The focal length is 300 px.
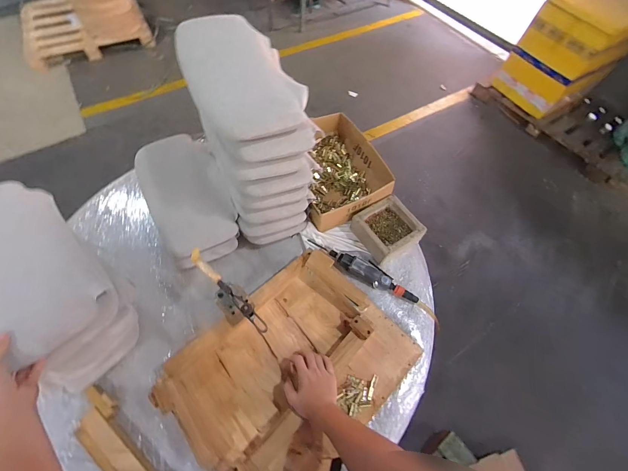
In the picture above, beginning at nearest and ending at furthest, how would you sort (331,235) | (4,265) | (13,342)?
(13,342), (4,265), (331,235)

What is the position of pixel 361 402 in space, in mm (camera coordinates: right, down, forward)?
(114, 401, 713)

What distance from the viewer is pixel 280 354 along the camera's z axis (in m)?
0.77

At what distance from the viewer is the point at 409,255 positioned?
0.95m

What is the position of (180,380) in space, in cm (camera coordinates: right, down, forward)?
(-32.6, 35.4, 72.5)

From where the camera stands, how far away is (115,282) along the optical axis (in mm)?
717

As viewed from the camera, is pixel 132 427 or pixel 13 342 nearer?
pixel 13 342

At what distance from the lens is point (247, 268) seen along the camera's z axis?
0.90 metres

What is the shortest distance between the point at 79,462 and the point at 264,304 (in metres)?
0.54

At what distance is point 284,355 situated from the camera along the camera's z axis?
2.509 feet

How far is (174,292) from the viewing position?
2.817ft

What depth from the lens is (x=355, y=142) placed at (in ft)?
3.62

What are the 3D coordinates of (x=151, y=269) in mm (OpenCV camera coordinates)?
(-489, 102, 894)

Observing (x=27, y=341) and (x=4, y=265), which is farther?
(x=4, y=265)

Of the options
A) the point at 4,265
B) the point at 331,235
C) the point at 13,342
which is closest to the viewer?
the point at 13,342

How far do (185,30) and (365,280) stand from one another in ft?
2.69

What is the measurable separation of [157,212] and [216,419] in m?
0.58

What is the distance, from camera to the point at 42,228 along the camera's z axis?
68.7 centimetres

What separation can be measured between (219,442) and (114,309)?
0.38 meters

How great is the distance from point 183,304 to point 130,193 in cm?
46.3

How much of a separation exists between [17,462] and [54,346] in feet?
0.65

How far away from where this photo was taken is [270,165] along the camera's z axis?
69.1 centimetres
